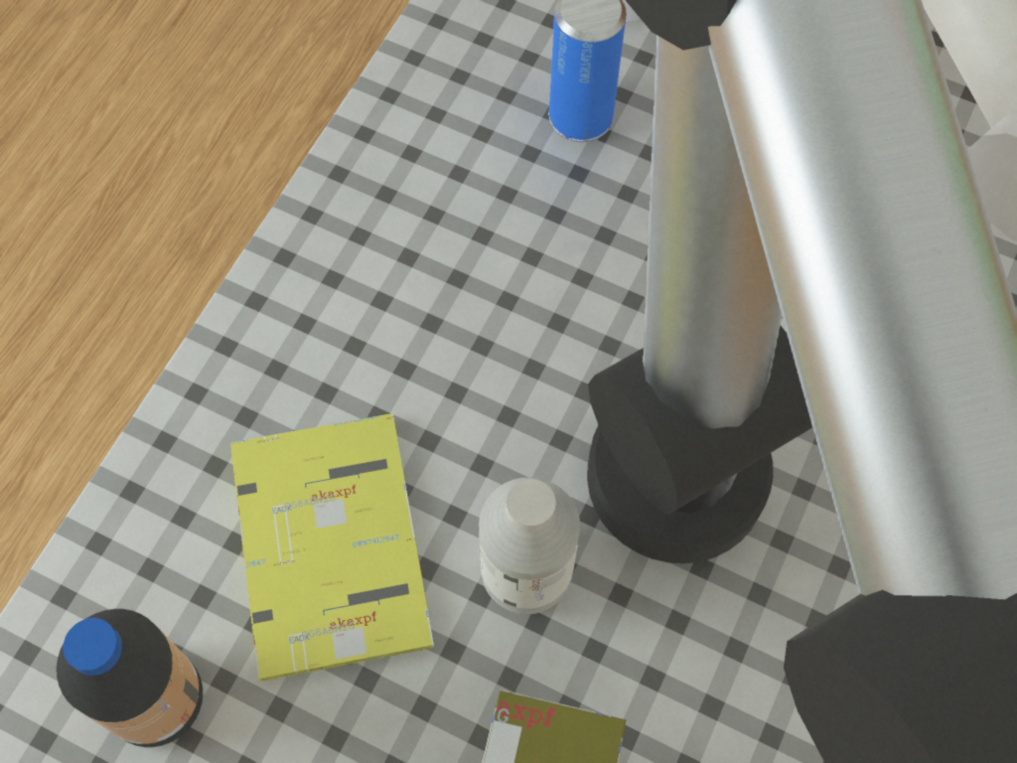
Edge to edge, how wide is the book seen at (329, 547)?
119 mm.
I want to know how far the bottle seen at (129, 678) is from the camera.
766 mm.
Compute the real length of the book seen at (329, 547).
174 mm.
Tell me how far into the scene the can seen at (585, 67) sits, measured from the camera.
981 mm.
